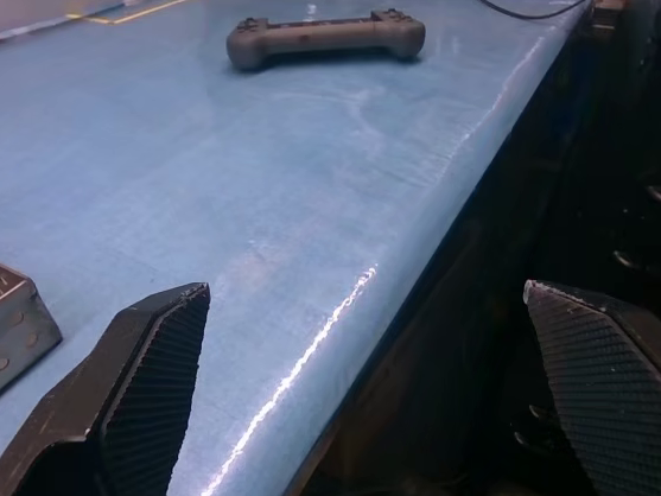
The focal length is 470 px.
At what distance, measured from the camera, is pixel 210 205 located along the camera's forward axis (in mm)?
312

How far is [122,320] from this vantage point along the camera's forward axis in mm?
79

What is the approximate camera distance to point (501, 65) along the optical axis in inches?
19.45

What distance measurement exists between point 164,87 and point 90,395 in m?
0.466

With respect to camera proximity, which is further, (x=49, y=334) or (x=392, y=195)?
(x=392, y=195)

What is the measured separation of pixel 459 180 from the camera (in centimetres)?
34.2

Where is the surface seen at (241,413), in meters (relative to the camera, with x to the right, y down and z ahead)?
(-0.038, 0.070, 0.198)

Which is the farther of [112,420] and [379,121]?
[379,121]

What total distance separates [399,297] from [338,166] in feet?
0.420

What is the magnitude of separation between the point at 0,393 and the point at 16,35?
0.652m

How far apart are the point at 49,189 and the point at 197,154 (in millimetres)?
109

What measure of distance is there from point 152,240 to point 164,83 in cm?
26.1

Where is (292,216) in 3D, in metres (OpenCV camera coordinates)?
(-0.025, -0.020, 0.303)

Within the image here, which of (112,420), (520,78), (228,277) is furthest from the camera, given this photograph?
(520,78)

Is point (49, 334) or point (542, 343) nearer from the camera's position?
point (542, 343)

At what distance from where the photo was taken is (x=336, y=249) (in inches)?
10.96

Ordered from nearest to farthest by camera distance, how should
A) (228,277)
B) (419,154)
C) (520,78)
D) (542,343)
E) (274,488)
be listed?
(542,343) < (274,488) < (228,277) < (419,154) < (520,78)

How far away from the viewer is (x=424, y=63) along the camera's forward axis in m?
0.497

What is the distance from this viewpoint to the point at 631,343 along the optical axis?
0.074m

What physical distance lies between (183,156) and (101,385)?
324 mm

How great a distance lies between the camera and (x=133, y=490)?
0.067 m

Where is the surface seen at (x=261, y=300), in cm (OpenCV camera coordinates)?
(-3.7, 2.8, 24.7)

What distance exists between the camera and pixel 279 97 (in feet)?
1.442
